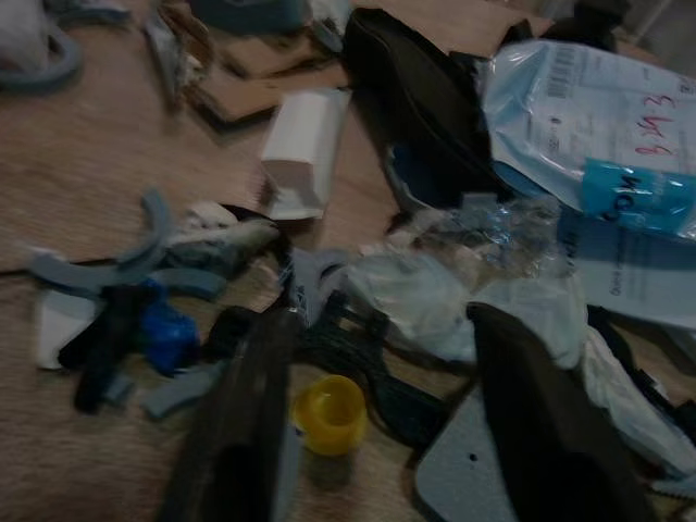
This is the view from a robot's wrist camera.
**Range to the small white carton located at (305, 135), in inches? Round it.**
10 in

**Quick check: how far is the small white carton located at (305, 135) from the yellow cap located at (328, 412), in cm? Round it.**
15 cm

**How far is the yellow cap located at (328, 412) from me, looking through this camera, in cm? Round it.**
18 cm

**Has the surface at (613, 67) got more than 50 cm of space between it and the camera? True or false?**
false

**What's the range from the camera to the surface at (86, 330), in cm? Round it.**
17 cm

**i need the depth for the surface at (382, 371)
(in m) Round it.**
0.19 m

